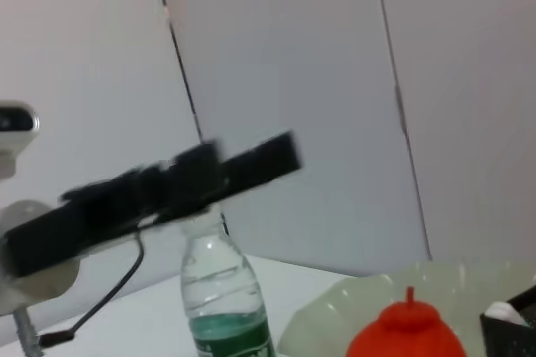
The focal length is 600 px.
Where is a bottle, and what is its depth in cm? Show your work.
Position in the image: (232, 345)
Edges: (191, 333), (265, 312)
Size in the image = √((265 - 191)² + (333 - 312)²) = 77 px
Actual size ≈ 5.8 cm
Distance from the camera = focal length · actual size / size in the image = 600 · 5.8 / 77 = 45.2 cm
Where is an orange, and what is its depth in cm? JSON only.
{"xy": [408, 351], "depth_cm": 41.0}
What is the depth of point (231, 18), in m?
0.77
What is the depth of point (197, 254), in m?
0.44
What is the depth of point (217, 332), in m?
0.44
